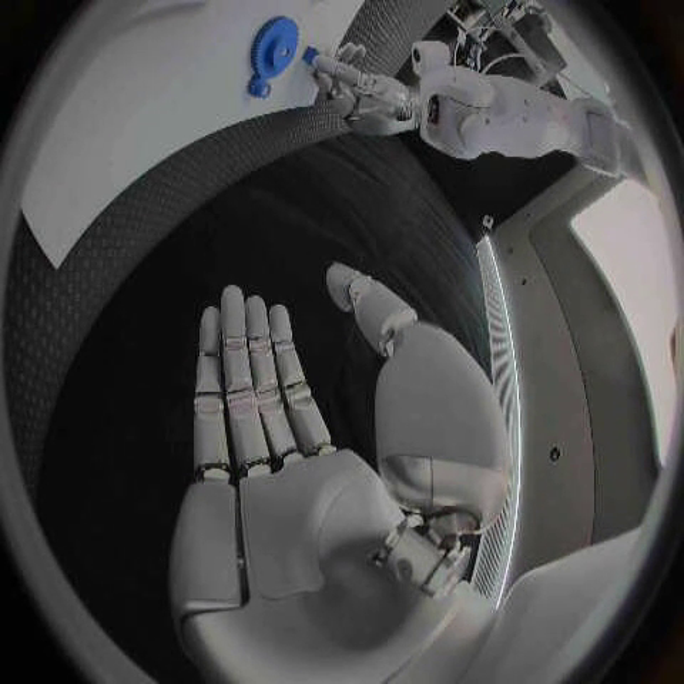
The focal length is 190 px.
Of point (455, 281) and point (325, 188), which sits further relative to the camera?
point (455, 281)

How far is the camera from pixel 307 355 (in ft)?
2.049

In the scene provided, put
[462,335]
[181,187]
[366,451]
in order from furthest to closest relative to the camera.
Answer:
[462,335], [366,451], [181,187]

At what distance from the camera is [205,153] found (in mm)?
148

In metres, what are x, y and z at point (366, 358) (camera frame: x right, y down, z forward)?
(0.118, 0.048, 0.750)

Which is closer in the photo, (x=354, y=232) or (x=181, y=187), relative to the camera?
(x=181, y=187)

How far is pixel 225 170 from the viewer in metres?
0.200

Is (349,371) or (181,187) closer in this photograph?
(181,187)

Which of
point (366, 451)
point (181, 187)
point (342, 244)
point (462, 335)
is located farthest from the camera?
point (462, 335)

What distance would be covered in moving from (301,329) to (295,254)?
261 millimetres

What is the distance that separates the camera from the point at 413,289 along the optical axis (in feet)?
3.598

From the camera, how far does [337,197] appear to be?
0.974 m

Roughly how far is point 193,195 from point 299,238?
24.19 inches

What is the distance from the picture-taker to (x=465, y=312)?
1.465 m

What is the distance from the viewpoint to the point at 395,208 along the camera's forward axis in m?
1.300

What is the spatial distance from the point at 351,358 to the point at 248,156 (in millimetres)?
593

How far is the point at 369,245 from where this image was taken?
0.991 meters

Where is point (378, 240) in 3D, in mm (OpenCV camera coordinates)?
(242, -483, 1053)

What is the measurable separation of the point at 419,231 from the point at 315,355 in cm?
132.9

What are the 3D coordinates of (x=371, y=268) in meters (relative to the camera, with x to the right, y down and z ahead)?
(0.174, -0.302, 0.940)

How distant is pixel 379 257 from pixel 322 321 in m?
0.531

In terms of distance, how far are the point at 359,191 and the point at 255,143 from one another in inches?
43.29

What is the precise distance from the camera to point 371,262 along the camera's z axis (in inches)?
37.52
